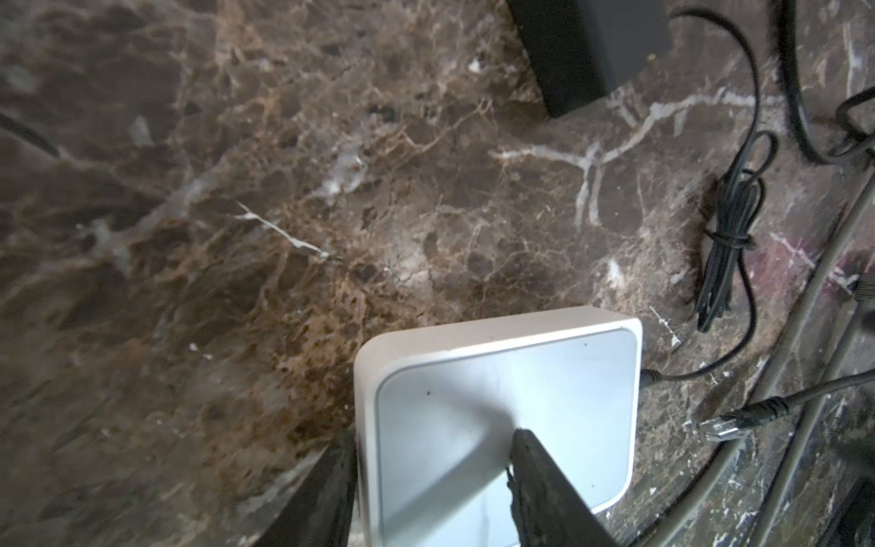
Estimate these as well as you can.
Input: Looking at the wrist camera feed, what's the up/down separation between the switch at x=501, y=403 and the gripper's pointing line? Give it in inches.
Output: Up 0.6in
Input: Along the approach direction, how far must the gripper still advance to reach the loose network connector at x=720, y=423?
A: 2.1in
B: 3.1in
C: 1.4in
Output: A: 2.1in
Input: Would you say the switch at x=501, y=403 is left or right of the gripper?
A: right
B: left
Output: A: right
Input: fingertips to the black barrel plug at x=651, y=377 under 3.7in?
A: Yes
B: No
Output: B: No
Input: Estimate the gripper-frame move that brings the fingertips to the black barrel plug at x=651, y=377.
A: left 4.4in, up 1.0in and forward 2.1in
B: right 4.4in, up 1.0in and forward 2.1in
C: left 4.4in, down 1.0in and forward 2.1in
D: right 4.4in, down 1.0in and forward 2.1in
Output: D: right 4.4in, down 1.0in and forward 2.1in
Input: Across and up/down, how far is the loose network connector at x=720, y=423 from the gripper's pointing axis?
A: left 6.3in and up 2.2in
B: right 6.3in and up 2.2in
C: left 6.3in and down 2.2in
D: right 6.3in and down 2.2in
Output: D: right 6.3in and down 2.2in
